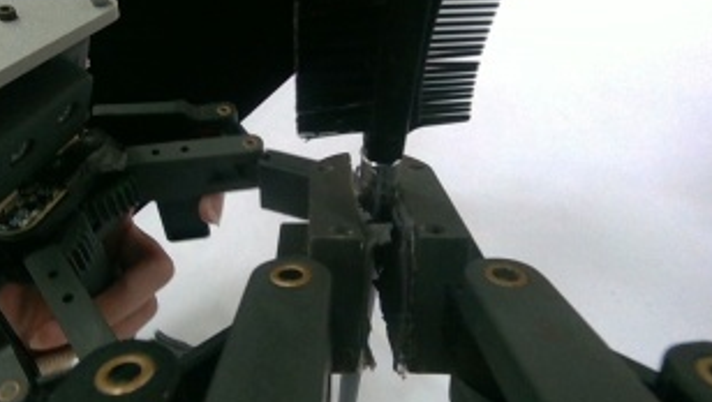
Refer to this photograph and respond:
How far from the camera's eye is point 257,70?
122.1 centimetres

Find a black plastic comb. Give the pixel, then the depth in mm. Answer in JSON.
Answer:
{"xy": [403, 38], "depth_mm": 75}

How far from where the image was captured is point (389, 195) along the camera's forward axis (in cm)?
9.4

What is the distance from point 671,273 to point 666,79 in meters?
0.116

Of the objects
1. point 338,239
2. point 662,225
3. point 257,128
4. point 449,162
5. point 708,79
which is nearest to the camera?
point 338,239

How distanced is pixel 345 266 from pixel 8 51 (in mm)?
116

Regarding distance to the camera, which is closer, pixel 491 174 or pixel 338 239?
pixel 338 239

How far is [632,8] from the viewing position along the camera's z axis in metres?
0.313

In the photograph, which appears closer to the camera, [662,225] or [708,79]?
[662,225]

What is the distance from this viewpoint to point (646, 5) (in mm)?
308

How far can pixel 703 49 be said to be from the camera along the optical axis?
260 mm

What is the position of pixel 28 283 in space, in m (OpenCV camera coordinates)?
(-0.104, 0.026, 0.153)

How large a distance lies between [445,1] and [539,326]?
5.0 centimetres

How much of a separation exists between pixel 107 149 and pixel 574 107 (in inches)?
9.26

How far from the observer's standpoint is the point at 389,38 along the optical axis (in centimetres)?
7.5

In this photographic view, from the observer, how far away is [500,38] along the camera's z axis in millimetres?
369

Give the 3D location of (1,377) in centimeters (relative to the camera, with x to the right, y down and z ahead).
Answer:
(-8.8, 4.4, 12.0)

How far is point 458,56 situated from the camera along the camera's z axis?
8.5 cm
